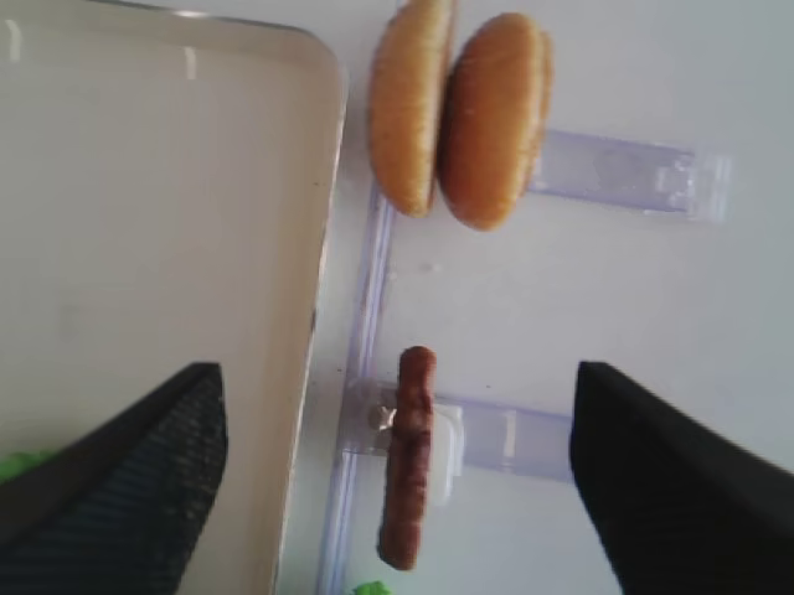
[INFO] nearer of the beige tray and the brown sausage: the brown sausage
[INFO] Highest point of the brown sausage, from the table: 9.6 centimetres
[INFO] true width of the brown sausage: 1.6 centimetres
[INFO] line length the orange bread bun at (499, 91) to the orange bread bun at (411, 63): 3.5 centimetres
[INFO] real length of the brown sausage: 8.9 centimetres
